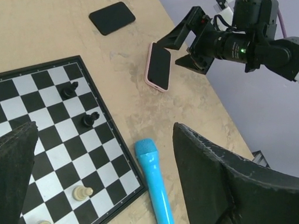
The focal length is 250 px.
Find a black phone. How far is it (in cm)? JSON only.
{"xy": [112, 17], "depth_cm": 68.4}
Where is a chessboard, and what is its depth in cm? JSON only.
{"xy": [7, 91], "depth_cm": 43.1}
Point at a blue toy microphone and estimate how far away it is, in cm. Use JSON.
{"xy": [155, 183], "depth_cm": 50.0}
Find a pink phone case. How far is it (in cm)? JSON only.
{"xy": [159, 65], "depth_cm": 70.0}
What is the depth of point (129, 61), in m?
0.655
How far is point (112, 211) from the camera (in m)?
0.441
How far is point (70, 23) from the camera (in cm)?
60.2
